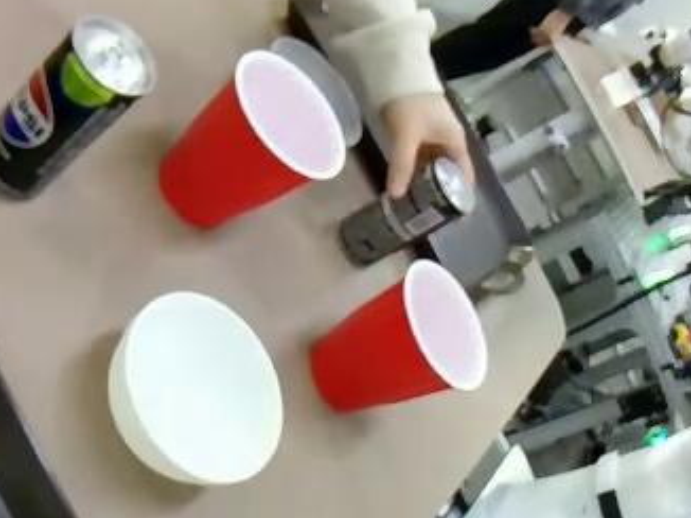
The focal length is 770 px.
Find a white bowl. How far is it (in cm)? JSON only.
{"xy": [198, 404], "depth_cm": 47.7}
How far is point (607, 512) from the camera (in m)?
0.920
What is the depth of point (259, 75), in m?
0.505
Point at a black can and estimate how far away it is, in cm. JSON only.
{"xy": [102, 66], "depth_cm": 36.8}
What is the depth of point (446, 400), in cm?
73.6
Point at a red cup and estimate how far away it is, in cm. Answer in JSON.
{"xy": [268, 134], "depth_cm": 51.0}
